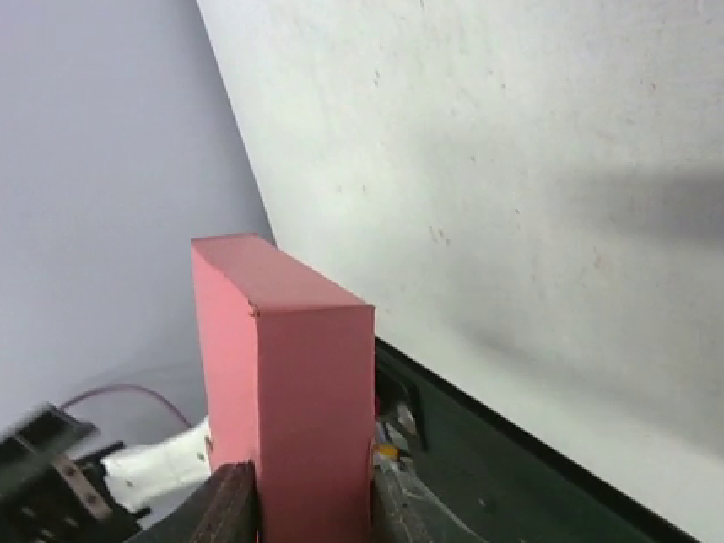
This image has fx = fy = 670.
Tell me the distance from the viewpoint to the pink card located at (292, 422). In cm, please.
I'd estimate 12.0 cm.
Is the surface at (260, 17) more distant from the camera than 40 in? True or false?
false
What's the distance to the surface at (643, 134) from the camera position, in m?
Depth: 0.243 m.
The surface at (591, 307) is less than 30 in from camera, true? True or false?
true
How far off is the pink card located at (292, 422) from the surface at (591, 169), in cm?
About 20.0 cm apart.
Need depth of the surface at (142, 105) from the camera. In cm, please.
I'd estimate 78.4 cm.
